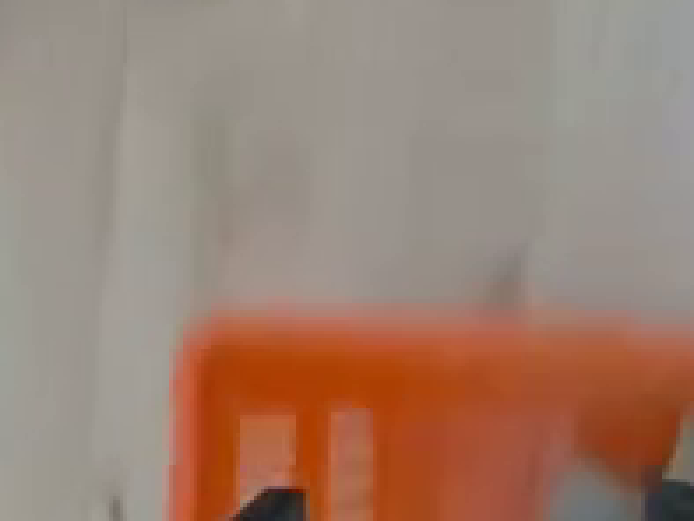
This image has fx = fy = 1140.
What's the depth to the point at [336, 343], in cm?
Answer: The point at [336, 343] sits about 16.8 centimetres away.
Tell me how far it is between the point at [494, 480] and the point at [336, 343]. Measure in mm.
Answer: That's roughly 56 millimetres.
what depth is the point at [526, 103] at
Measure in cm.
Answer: I'd estimate 21.1 centimetres.
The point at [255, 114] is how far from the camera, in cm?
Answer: 23.5 centimetres or so.
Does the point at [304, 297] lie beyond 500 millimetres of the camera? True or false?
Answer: false
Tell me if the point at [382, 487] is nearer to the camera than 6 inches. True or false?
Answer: false
